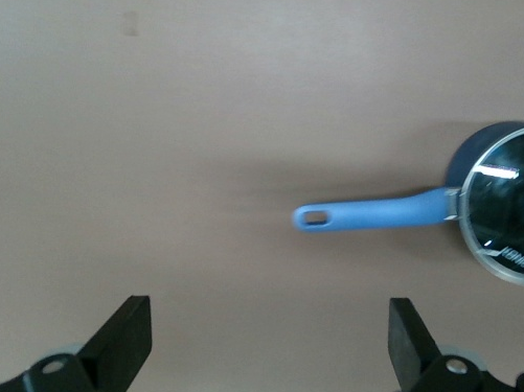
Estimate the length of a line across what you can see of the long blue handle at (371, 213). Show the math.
True size ~ 16.3 cm
Edges: (293, 223), (447, 204)
Size in the image = sqrt((447 - 293)**2 + (223 - 204)**2) = 155 px
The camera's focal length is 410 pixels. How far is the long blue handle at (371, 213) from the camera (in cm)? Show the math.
Depth = focal length * true size / size in the image = 410 * 16.3 / 155 = 43.1 cm
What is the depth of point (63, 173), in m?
0.526
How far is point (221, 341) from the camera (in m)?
0.548
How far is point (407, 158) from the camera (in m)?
0.497
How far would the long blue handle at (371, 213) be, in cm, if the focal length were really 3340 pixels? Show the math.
Depth = focal length * true size / size in the image = 3340 * 16.3 / 155 = 351.2 cm
